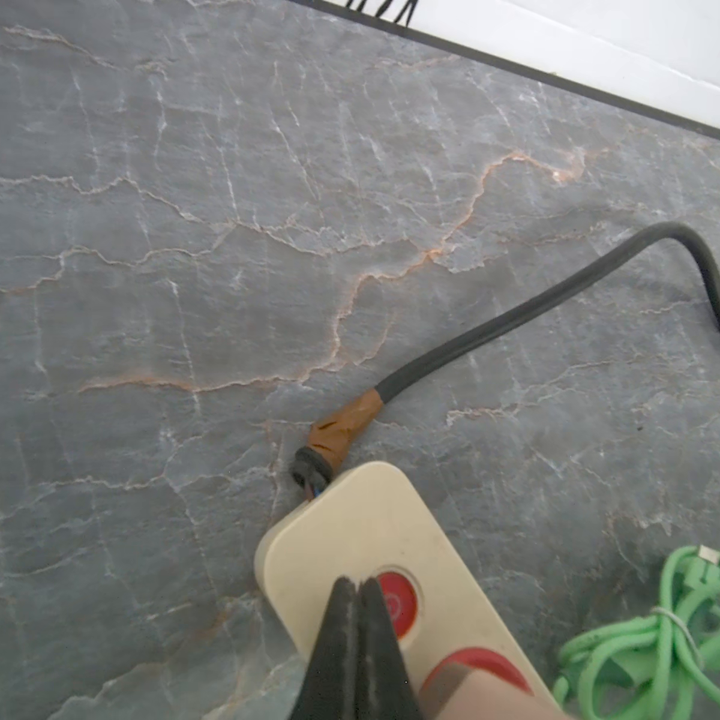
Is the red button located at column 395, row 583 positioned less than 1 in from the arm's fingertips? Reply YES or NO.
YES
